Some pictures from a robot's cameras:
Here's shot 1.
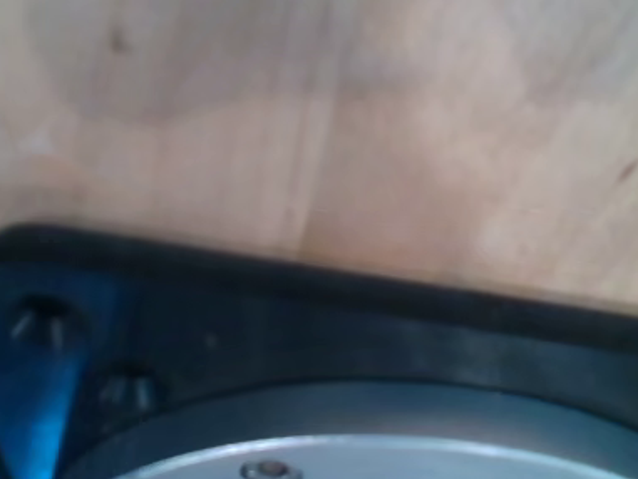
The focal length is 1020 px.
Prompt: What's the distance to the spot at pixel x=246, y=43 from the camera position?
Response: approx. 10.5 cm

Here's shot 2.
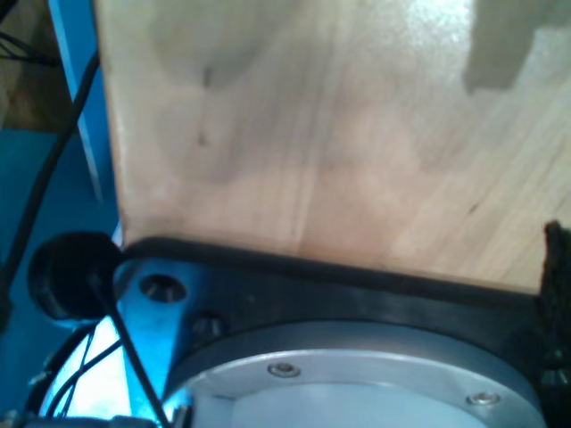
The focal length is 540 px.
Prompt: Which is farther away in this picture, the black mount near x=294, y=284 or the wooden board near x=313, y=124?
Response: the black mount

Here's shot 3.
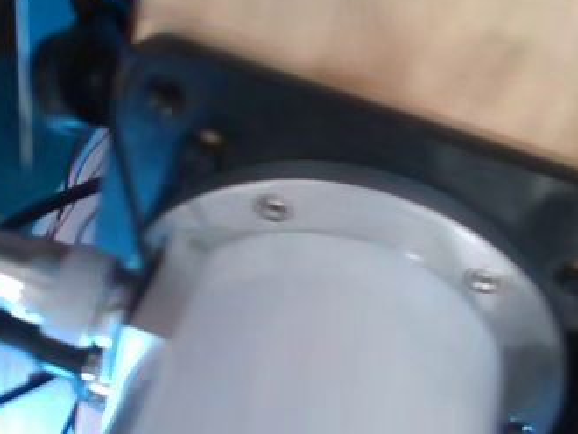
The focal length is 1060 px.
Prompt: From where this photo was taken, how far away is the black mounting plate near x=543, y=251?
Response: approx. 25.8 cm

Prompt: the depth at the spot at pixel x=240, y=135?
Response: approx. 25.7 cm

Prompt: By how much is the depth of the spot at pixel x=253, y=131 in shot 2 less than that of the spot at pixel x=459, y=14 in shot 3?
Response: 12.6 cm

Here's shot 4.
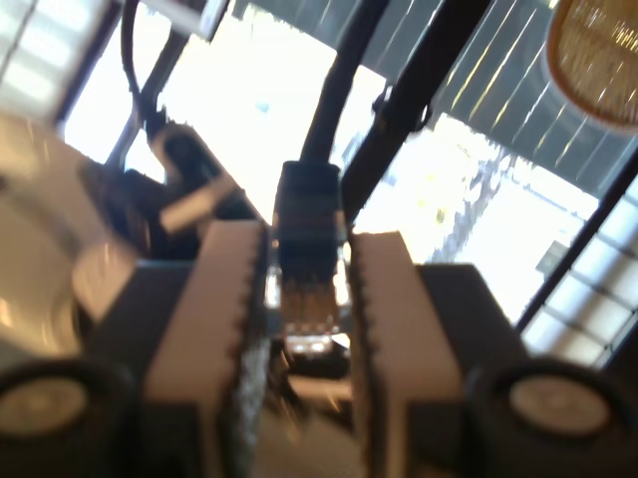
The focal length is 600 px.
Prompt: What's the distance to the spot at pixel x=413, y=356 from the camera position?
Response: approx. 8.4 cm

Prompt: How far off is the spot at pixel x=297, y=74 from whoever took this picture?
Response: approx. 221.5 cm

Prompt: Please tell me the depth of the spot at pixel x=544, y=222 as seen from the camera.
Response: approx. 259.6 cm

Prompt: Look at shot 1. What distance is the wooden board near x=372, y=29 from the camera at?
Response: approx. 10.3 cm

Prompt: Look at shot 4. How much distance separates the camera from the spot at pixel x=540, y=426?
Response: approx. 7.2 cm

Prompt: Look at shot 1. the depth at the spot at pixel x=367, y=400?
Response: approx. 13.6 cm

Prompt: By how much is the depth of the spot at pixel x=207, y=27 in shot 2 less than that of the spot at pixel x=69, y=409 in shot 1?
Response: 5.6 cm

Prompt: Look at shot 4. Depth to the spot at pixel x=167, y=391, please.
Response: approx. 7.6 cm

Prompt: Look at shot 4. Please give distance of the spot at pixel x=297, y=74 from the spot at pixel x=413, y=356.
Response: approx. 222.4 cm

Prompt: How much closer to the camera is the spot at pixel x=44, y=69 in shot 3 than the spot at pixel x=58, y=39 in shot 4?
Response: 239.7 cm

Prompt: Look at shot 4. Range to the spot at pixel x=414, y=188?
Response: approx. 273.3 cm

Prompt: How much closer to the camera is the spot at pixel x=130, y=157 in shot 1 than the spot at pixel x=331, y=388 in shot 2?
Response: 2.3 cm

